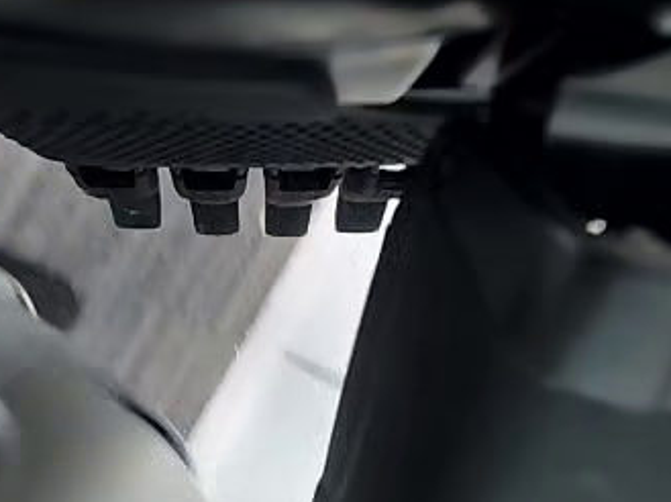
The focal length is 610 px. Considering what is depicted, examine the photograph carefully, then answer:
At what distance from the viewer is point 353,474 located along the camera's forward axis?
0.06 meters

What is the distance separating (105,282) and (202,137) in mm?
553

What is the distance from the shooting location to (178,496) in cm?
11.3

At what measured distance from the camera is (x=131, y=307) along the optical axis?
0.59 meters

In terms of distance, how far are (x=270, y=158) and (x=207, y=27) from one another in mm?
34

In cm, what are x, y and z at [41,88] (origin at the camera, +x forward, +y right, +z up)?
(6.1, -3.0, 1.7)

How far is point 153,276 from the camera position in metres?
0.60

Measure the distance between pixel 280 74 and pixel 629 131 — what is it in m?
0.03

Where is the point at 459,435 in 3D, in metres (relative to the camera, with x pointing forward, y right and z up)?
(0.051, 0.010, -0.015)

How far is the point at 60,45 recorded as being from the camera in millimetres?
54

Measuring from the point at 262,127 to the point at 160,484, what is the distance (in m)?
0.08

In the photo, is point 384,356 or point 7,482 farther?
point 7,482

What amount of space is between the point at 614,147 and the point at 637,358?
0.056ft

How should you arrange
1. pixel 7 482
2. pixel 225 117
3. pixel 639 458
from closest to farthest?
pixel 639 458, pixel 225 117, pixel 7 482

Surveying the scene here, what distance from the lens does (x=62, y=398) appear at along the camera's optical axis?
0.12 m

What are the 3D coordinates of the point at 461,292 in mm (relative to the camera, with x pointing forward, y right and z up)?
(52, 10, -4)

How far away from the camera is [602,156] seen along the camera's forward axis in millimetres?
53

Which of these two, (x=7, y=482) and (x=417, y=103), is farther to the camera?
(x=7, y=482)

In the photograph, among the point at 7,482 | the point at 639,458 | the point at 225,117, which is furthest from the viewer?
the point at 7,482

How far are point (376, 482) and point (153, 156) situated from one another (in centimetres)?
5.4

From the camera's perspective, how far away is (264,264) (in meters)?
0.65

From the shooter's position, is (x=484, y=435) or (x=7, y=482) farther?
(x=7, y=482)

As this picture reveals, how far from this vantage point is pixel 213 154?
0.08m
